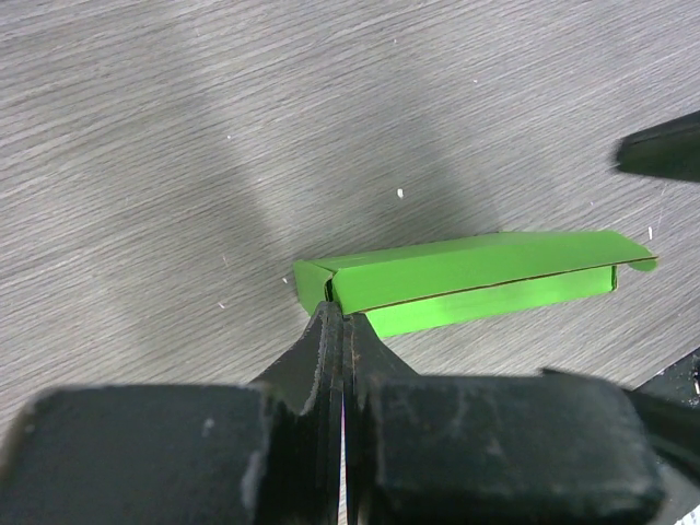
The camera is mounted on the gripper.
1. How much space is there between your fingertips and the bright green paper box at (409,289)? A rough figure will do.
Approximately 25 mm.
